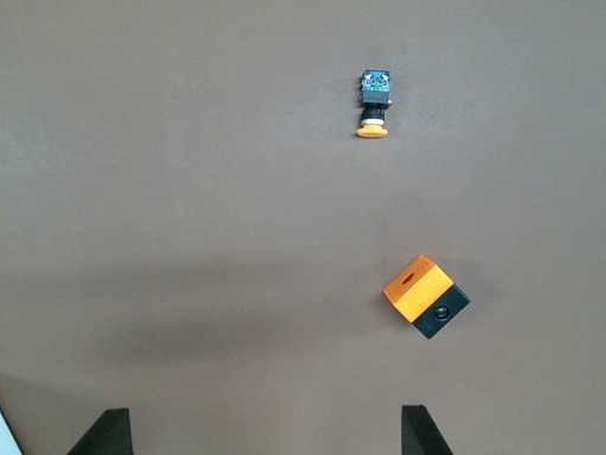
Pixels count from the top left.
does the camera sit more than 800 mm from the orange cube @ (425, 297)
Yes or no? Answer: No.
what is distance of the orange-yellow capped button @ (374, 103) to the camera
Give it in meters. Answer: The depth is 0.577 m.
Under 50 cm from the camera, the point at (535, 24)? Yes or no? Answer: No.
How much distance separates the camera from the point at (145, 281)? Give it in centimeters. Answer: About 63.3 cm.
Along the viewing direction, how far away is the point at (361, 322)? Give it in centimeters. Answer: The point at (361, 322) sits about 63.9 cm away.
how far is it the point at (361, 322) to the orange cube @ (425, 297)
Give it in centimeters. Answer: Somewhere around 11.5 cm.
